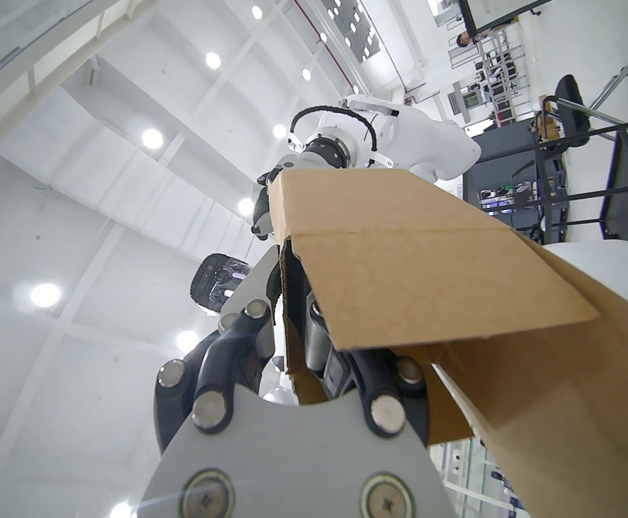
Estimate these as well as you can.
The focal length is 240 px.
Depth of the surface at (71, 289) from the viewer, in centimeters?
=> It's 356.5 cm away.
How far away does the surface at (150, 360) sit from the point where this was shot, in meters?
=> It's about 4.043 m away.
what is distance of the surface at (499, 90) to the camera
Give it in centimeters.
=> I'd say 498.4 cm.
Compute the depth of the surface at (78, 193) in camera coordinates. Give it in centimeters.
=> Looks like 329.2 cm.
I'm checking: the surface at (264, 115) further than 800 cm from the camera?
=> No
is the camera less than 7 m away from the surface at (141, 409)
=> Yes
